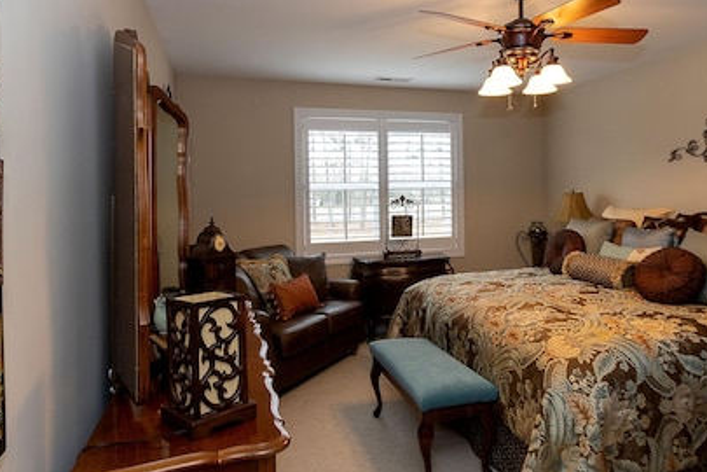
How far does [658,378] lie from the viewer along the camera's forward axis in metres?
2.24

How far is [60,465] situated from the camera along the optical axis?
1533mm

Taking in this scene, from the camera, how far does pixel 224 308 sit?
5.03 ft

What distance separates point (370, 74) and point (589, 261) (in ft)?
8.55

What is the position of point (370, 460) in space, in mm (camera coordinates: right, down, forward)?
(109, 1209, 3005)

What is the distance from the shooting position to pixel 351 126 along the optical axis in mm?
5633

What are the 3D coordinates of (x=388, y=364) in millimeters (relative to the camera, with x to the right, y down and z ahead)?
(212, 729, 3139)

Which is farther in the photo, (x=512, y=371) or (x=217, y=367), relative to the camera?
(x=512, y=371)

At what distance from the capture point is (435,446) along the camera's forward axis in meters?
3.14

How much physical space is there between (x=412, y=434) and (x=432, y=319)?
761 mm

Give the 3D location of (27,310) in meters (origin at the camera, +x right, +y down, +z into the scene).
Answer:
(-0.69, 0.16, 1.27)

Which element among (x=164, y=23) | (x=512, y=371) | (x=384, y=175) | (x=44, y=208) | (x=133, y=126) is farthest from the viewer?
(x=384, y=175)

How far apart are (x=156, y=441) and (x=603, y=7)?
2424 mm

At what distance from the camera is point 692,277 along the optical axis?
2.86 m

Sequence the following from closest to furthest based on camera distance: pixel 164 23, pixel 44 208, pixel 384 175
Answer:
pixel 44 208
pixel 164 23
pixel 384 175

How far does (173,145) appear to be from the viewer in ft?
8.59

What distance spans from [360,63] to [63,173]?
346cm

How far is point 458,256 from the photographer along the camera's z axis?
5.99 m

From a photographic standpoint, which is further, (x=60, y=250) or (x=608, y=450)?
(x=608, y=450)

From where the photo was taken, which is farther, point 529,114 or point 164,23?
point 529,114

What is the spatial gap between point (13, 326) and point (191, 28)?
3.02m

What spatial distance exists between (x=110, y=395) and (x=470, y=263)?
14.9 ft

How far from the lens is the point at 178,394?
4.86 ft
